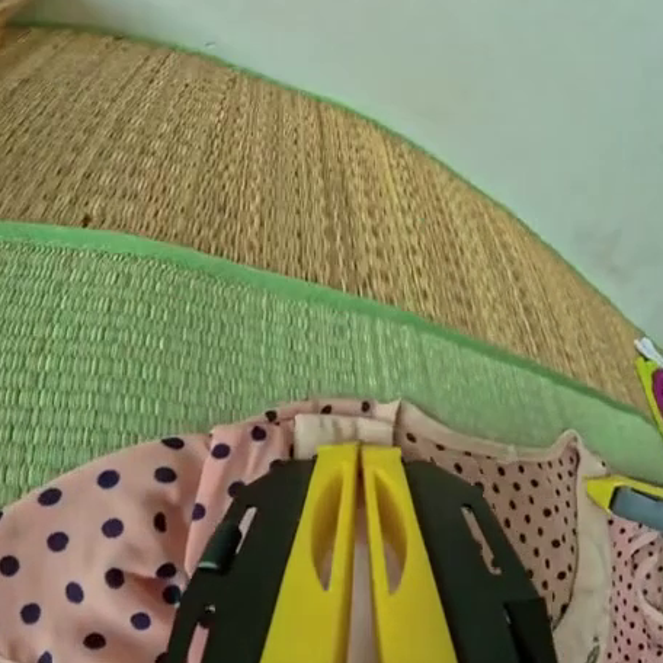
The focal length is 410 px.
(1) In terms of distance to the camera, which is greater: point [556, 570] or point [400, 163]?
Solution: Point [400, 163]
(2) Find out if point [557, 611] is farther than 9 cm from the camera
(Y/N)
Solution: Y
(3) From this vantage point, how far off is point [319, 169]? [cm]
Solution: ~31.5 cm
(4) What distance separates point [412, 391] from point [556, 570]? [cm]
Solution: ~15.0 cm
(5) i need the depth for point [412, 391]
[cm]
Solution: ~22.9 cm
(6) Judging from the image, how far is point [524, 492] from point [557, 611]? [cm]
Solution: ~8.1 cm
